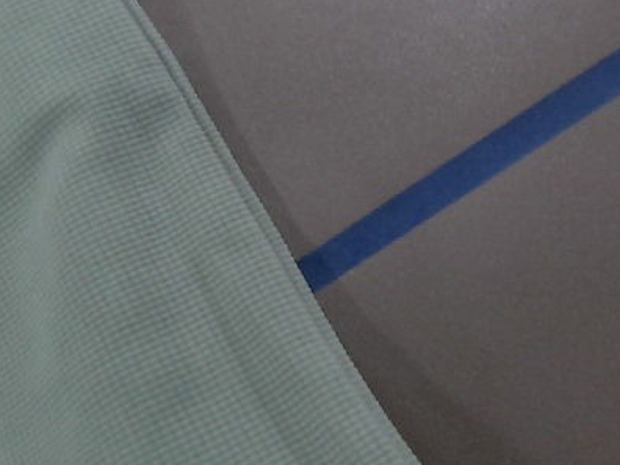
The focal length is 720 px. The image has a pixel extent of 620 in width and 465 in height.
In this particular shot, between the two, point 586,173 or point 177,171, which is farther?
point 177,171

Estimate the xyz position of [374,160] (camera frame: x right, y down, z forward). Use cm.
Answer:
(1.7, -1.9, 19.3)

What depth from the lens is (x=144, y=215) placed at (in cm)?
20.3

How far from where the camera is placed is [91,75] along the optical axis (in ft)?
0.695

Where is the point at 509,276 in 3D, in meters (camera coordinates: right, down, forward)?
(0.050, 0.011, 0.178)

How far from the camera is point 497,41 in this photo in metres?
0.185

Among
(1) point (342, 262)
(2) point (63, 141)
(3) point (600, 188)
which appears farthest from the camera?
(2) point (63, 141)

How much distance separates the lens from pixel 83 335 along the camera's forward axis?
20.1 cm

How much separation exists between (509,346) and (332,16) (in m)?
0.102

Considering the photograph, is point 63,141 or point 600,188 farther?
point 63,141

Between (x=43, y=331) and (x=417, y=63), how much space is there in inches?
4.98

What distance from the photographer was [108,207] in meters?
0.206

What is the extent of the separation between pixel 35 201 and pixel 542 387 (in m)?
0.151

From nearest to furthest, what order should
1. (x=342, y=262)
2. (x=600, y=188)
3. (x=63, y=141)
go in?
(x=600, y=188)
(x=342, y=262)
(x=63, y=141)

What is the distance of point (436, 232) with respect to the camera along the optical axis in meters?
0.185

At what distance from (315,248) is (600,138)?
0.259ft

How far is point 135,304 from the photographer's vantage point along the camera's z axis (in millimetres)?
199

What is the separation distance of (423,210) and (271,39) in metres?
0.067

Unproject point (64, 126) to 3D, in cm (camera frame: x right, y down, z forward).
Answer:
(-7.0, -3.1, 21.4)

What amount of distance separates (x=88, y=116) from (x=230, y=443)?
99mm

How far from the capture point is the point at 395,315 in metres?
0.186

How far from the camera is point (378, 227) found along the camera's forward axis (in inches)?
7.50
